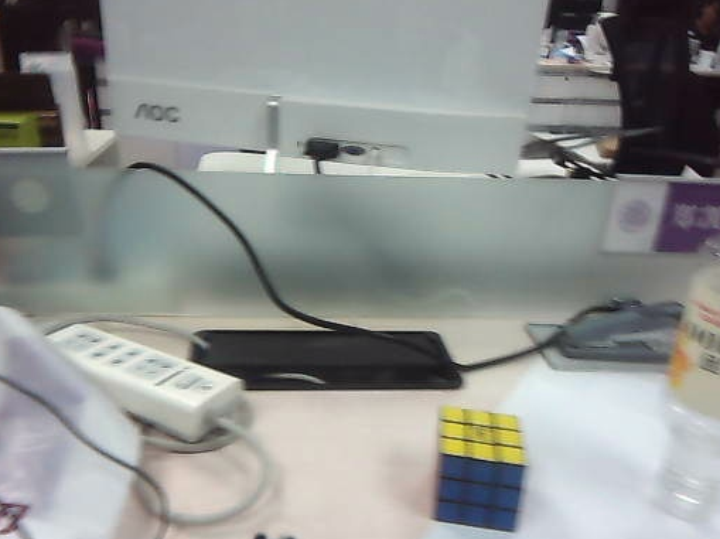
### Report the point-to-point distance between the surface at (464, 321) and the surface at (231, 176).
roughly 30.6 cm

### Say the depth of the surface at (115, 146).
roughly 98.9 cm

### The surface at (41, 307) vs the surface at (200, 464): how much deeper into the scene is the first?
roughly 19.5 cm

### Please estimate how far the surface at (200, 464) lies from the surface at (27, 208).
roughly 33.0 cm

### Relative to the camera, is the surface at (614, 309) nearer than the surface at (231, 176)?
no

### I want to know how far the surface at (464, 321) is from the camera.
roughly 73.3 cm

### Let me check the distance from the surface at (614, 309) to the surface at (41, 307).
roughly 63.6 cm

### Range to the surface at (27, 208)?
roughly 62.9 cm

